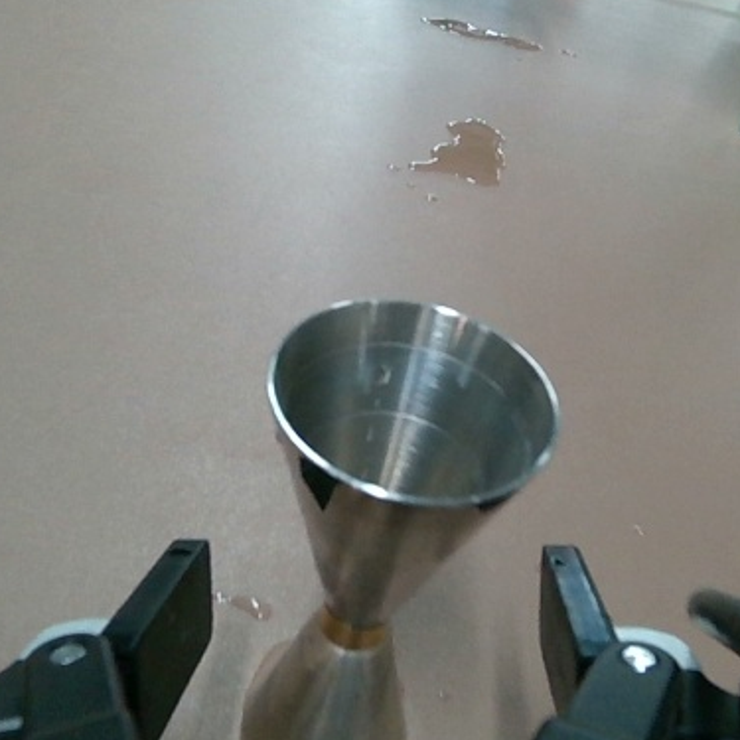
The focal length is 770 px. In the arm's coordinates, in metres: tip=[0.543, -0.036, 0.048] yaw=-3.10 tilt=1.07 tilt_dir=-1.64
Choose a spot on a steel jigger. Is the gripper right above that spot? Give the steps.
Steel jigger: pixel (413, 421)
Where the gripper would land: (374, 599)
Gap right in the picture ≈ 0.000 m
Gap up in the picture ≈ 0.006 m
Picture right, in the arm's axes = (cos(yaw), sin(yaw)) = (cos(-3.10), sin(-3.10)) = (-0.999, -0.042)
Picture up, in the arm's axes = (-sin(yaw), cos(yaw)) = (0.042, -0.999)
Move = gap right × picture right + gap up × picture up = 0.000 × (-0.999, -0.042) + 0.006 × (0.042, -0.999) = (0.000, -0.006) m
Target = tip + move = (0.543, -0.036) + (0.000, -0.006) = (0.543, -0.042) m
Length of the move = √(0.000² + (-0.006)²) = 0.006 m
Lined up (within 0.02 m)? 0.006 < 0.02, so yes
